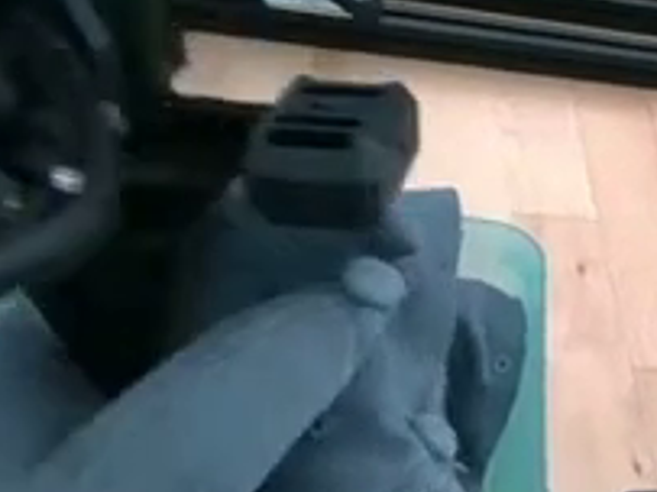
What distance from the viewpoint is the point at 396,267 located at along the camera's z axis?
291 millimetres

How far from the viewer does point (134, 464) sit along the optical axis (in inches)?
10.08

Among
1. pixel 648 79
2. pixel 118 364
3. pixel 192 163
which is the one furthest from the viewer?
pixel 648 79

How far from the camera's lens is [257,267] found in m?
0.28

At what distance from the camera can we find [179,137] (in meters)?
0.29

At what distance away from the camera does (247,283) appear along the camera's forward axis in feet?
0.93

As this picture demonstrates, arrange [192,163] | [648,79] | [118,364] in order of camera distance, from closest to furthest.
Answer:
1. [192,163]
2. [118,364]
3. [648,79]

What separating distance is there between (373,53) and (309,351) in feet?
1.10

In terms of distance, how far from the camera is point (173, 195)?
0.28 metres

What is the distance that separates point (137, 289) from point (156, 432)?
5.3 cm

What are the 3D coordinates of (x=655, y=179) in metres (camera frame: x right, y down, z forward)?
(0.168, -0.036, 0.533)

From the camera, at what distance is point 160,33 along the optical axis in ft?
0.93

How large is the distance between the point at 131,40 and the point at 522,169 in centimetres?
29.3

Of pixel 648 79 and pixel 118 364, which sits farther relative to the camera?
pixel 648 79

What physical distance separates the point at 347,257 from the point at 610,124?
1.059ft

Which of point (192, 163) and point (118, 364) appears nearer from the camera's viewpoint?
point (192, 163)

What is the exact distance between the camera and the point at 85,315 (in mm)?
311

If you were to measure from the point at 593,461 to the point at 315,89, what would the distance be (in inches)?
8.05

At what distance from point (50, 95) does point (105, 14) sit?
0.04m

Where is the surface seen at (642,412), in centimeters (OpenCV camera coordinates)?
(13.2, 7.0, 43.0)

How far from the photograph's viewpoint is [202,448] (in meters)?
0.26

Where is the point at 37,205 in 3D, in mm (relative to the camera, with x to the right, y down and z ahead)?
(-56, -7, 231)
